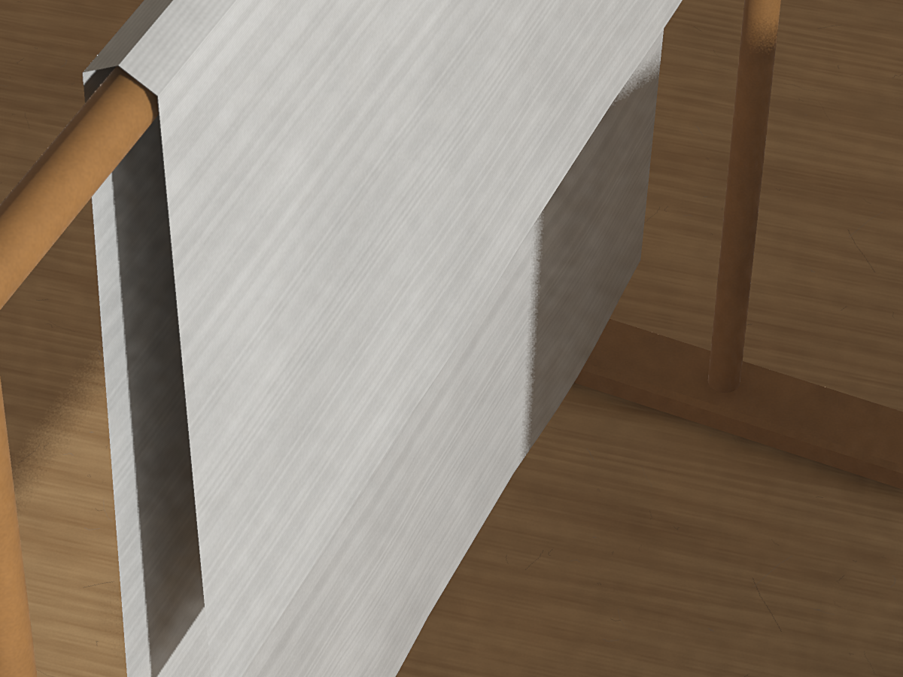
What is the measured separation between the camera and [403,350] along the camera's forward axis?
77.0 centimetres

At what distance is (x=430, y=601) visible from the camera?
95.1cm

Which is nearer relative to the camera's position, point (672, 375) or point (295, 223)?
point (295, 223)

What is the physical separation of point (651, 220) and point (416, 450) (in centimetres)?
39.3

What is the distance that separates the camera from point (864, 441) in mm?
1156

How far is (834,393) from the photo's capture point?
1173mm

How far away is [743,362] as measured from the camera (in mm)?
1185

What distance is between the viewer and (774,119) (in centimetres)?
130.4

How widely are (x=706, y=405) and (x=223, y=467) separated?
0.510 metres

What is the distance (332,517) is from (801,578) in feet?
1.315

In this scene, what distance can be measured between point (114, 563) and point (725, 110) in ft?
1.128

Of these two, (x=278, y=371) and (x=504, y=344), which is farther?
(x=504, y=344)

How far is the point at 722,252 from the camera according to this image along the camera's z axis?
3.702 ft

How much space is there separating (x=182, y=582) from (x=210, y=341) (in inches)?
4.08

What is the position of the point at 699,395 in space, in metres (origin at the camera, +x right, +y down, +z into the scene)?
(0.092, 0.021, 1.172)

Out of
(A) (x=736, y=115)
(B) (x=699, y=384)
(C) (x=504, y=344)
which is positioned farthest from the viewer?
(B) (x=699, y=384)

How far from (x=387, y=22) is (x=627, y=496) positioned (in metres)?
0.480

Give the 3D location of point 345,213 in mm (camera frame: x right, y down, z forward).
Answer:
(-24, -28, 705)

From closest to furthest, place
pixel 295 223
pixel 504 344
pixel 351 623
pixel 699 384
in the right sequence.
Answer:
pixel 295 223
pixel 351 623
pixel 504 344
pixel 699 384

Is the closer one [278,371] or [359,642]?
[278,371]

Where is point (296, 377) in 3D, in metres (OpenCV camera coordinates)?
(-0.035, 0.009, 0.705)

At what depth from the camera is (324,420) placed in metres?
0.731

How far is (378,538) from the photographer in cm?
87.5
